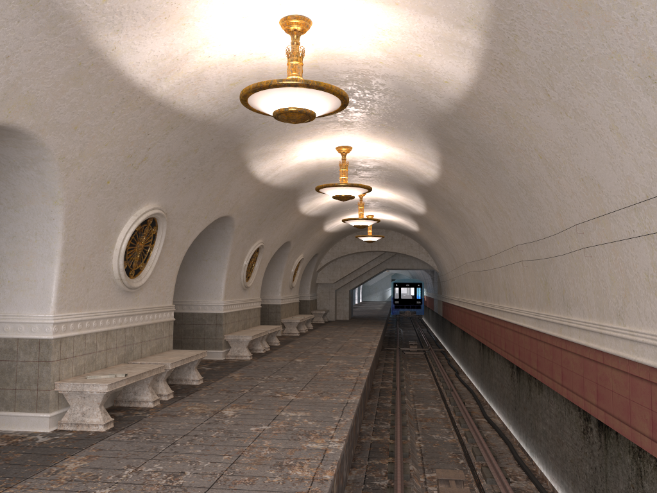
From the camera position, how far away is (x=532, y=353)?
26.9 feet

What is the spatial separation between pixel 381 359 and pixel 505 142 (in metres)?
14.9

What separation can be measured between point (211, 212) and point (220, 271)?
257 cm

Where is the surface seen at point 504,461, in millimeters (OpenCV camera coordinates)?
(2618, 3200, 8458)

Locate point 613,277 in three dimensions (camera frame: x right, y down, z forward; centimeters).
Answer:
(249, 27, 498)

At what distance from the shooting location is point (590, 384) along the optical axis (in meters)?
5.72

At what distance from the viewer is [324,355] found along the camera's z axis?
12.9 metres

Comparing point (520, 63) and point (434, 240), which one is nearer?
point (520, 63)

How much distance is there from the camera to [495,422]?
11.0 metres

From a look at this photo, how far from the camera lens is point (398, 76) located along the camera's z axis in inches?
247

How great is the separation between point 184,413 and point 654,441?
498 cm

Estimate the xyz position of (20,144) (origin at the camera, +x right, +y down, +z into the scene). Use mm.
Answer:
(-2783, -924, 5136)

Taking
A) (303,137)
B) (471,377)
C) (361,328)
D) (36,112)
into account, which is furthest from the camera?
(361,328)

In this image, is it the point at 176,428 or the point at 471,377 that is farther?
the point at 471,377

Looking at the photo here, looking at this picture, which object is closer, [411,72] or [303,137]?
[411,72]

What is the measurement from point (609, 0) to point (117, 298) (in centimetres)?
645

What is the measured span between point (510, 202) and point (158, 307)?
538 cm

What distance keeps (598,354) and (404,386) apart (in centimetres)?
965

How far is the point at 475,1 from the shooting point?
4.11 meters

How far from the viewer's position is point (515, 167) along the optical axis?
256 inches

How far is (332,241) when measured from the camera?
76.4ft

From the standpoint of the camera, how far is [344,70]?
21.1 ft

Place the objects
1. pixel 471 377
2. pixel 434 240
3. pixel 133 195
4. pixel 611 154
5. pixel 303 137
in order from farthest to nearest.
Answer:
pixel 434 240 → pixel 471 377 → pixel 303 137 → pixel 133 195 → pixel 611 154
